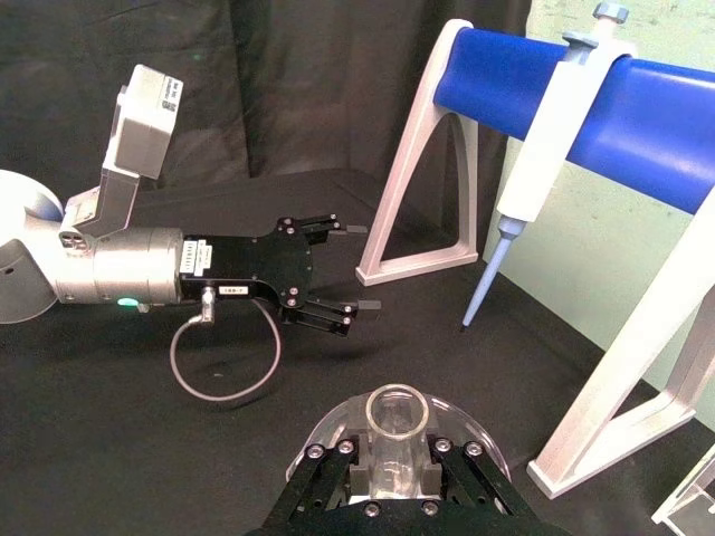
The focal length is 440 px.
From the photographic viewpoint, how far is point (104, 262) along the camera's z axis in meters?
0.294

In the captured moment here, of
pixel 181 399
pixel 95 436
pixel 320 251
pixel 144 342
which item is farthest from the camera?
pixel 320 251

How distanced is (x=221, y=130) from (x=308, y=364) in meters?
0.459

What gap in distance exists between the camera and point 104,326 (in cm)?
43.0

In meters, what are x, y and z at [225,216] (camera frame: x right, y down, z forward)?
(-0.192, -0.077, 0.642)

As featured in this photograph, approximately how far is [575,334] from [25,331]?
553mm

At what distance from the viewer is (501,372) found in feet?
1.351

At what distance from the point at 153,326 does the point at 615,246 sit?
0.695 m

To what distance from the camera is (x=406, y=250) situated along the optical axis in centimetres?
59.1

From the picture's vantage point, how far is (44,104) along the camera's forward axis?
580 millimetres

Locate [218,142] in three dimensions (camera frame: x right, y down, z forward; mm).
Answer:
(-222, -204, 706)

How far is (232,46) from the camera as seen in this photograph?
64.0cm

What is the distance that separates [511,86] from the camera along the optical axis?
344 mm

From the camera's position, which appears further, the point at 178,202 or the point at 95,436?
the point at 178,202

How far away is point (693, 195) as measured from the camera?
0.775ft

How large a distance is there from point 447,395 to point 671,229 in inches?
19.12

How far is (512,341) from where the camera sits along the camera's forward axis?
1.479ft

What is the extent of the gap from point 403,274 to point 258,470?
28.5 cm

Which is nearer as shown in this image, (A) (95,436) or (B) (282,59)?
(A) (95,436)

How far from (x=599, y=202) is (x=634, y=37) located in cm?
24.4

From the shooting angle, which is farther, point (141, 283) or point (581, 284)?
point (581, 284)

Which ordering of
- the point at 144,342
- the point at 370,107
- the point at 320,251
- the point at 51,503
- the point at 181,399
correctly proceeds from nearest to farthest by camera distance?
the point at 51,503 < the point at 181,399 < the point at 144,342 < the point at 320,251 < the point at 370,107

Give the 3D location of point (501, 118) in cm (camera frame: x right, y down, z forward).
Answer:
(11.6, -12.1, 35.2)
